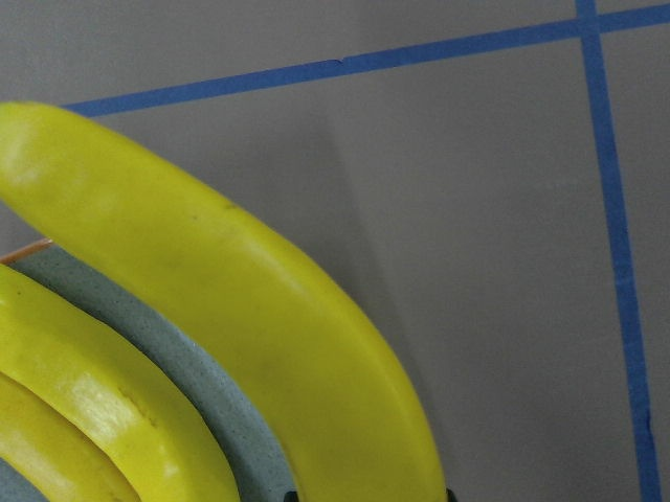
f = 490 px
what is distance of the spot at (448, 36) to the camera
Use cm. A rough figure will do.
27 cm.

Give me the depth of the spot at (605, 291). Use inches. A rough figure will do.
10 in.

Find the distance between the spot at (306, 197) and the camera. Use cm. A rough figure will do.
28 cm.

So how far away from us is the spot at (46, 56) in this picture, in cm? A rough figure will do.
30 cm.

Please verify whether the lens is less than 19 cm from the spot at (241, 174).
Nope.

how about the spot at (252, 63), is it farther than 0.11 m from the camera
Yep.

